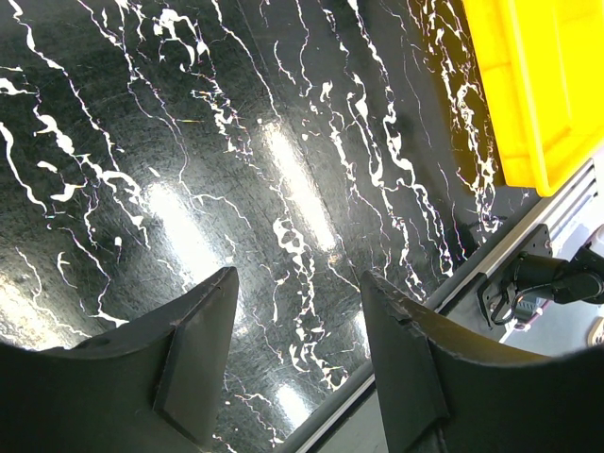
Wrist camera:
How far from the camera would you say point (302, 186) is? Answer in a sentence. From the viewpoint of this photo, point (302, 186) is 0.358 m away.
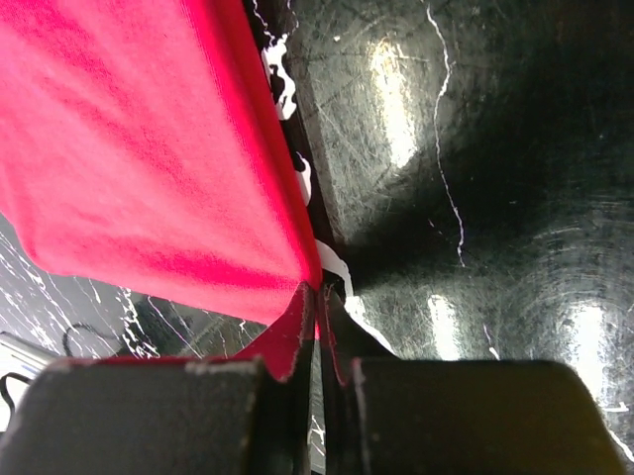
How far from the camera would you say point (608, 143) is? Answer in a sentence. From the viewpoint of this photo, point (608, 143) is 0.080 m away.
